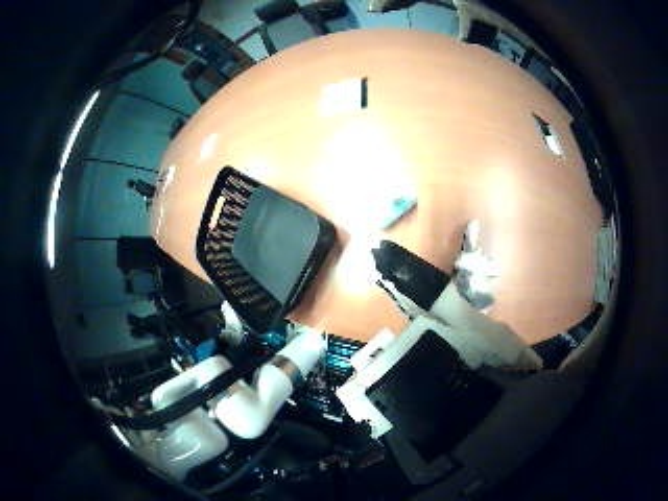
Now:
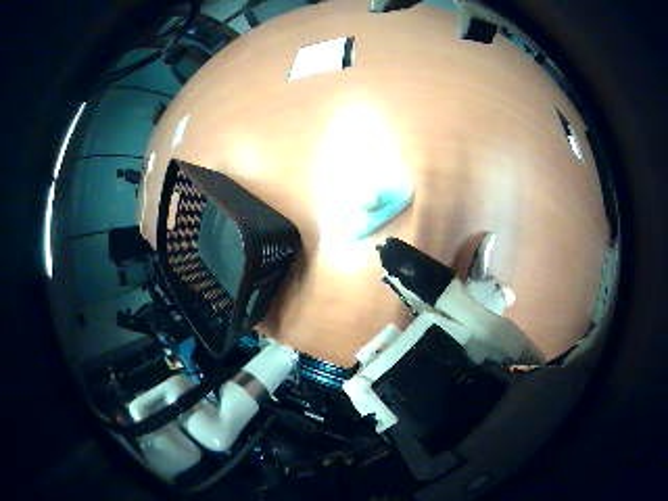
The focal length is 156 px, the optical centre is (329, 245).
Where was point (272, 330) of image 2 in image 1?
[305, 319]
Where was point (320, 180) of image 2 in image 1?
[353, 192]
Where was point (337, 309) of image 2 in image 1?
[366, 289]
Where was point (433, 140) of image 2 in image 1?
[429, 164]
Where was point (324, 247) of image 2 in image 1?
[356, 240]
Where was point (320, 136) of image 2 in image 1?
[351, 162]
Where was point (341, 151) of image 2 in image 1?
[367, 172]
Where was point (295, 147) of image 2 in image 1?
[332, 168]
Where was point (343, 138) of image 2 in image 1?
[368, 164]
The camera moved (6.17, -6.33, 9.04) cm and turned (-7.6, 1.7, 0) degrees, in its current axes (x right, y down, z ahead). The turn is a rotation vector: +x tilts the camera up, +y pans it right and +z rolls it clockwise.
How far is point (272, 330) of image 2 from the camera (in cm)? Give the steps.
In image 1: (305, 319)
Lens distortion: too large to triangulate
Depth by eye ≈ 34.6 cm
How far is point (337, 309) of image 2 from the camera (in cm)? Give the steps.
In image 1: (366, 289)
Lens distortion: small
With the camera's turn undone = (366, 289) rotated by (7.6, -1.7, 0) degrees = (360, 267)
Parallax in y = 267 - 309 = -42 px
Pixels from centre = 267 - 245 = 22 px
Depth = (focal length × move down - pixels from centre × move ahead) / parallax = (156 × (-6.33) - 22 × 9.04) / (-42) = (-987.48 - 198.88) / (-42) = -1186.36 / (-42) = 28.2 cm
